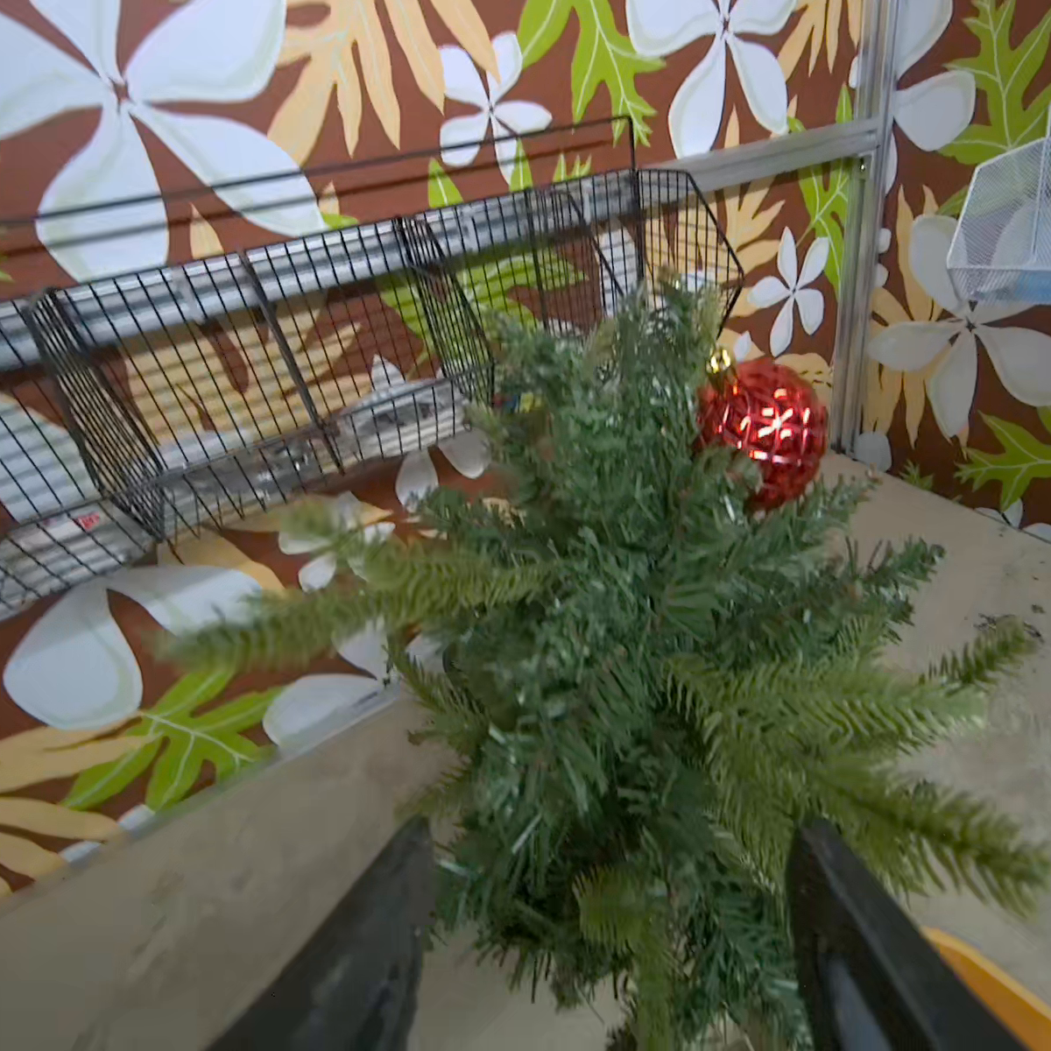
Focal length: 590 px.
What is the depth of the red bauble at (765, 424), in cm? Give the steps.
Real span ≈ 4.8 cm
Endpoints: (726, 376), (810, 480)
Span in pixels = √((810 − 726)² + (480 − 376)²) = 134 px
Distance = focal length × real span ÷ span in pixels = 590 × 4.8 ÷ 134 = 21.1 cm
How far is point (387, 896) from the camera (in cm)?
7.5
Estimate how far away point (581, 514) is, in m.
0.189
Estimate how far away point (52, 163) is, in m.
0.358
